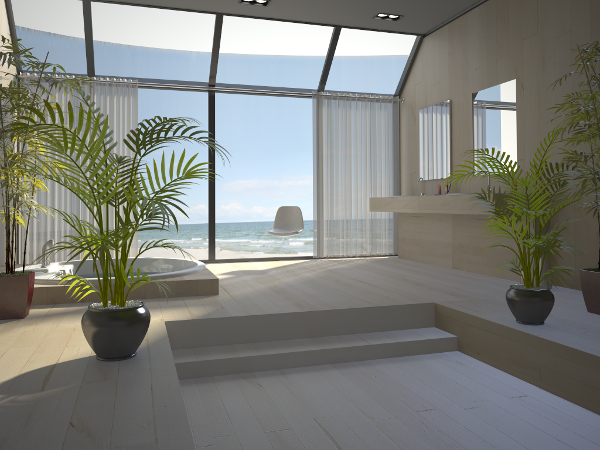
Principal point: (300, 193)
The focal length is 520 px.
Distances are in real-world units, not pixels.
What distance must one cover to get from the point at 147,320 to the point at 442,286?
109 inches

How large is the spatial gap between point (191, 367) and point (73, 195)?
3.45 m

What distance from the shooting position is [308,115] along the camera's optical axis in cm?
1682

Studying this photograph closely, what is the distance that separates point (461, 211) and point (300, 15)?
2.73 metres

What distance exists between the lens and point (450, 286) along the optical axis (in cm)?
432

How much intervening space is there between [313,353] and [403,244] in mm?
3694

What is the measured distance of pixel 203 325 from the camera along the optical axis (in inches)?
124

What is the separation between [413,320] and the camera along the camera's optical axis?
3.58 meters

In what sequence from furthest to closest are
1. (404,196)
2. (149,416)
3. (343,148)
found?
(343,148) → (404,196) → (149,416)

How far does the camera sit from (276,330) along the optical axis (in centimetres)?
329

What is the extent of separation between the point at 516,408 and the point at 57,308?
2.86 metres

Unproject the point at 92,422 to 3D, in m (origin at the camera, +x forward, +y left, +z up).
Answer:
(1.66, 0.66, -0.73)

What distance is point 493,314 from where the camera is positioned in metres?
3.22

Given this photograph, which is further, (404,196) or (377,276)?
(404,196)

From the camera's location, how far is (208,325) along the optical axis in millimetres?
3160

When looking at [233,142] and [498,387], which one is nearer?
[498,387]

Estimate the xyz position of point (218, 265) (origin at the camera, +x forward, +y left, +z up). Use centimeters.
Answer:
(596, 93, -82)

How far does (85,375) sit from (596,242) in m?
3.66

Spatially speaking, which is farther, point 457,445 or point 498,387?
point 498,387

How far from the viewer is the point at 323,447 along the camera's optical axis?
204cm

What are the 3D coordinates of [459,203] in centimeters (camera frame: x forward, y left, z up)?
(475, -146, -8)

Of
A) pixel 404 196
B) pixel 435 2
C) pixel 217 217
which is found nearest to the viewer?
pixel 435 2

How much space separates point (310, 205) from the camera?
660 inches
